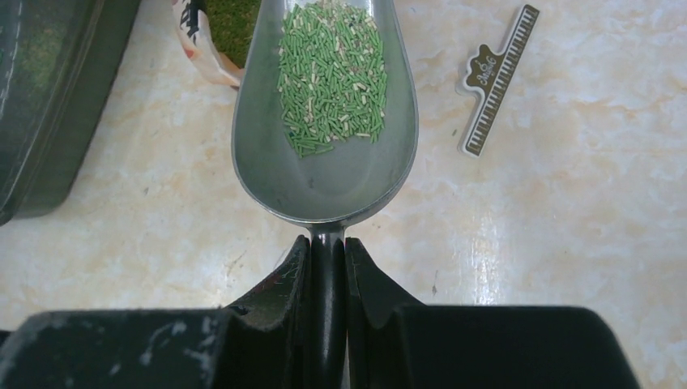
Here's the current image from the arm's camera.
nearer item, the spot at 395,50 vs the ruler-patterned strip seen at 497,77: The spot at 395,50
the spot at 158,245 z distance from camera: 37.1 centimeters
the scoop seen at 324,170 depth: 16.1 centimeters
the spot at 331,259 depth: 12.8 centimeters
the spot at 518,171 depth estimate: 31.3 centimeters
camera depth of the spot at 104,109: 39.9 centimeters
the spot at 51,19 depth (from camera): 31.8 centimeters
the scoop seen at 324,170 / the ruler-patterned strip seen at 497,77 distance: 23.2 centimeters
